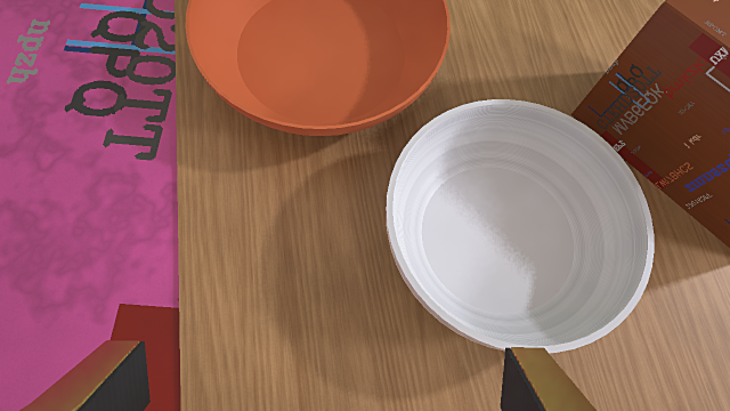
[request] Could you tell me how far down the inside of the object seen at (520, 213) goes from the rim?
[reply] Roughly 3.2 cm
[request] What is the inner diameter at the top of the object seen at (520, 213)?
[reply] Roughly 11.4 cm
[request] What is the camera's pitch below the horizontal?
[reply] Roughly 68 deg
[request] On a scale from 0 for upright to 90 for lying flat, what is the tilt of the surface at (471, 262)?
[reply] Roughly 90 deg
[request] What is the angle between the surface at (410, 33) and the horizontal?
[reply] Roughly 40 deg
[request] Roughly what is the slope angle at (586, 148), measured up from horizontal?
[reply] Roughly 80 deg
